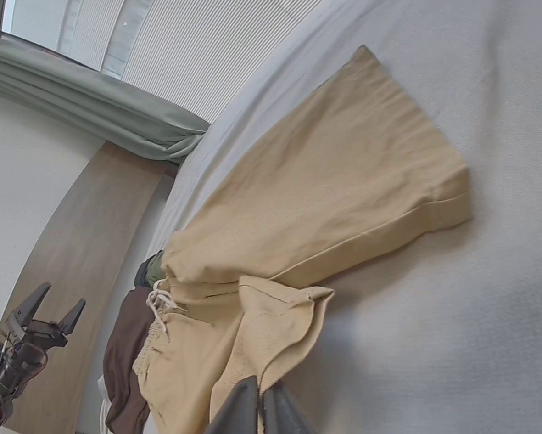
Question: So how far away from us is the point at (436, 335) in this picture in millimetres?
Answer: 83 millimetres

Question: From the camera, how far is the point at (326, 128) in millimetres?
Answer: 236 millimetres

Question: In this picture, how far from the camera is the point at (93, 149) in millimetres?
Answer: 1135 millimetres

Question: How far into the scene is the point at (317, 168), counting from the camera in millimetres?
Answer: 214 millimetres

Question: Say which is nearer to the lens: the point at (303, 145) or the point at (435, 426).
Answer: the point at (435, 426)

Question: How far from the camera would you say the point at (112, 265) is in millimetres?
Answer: 890 millimetres

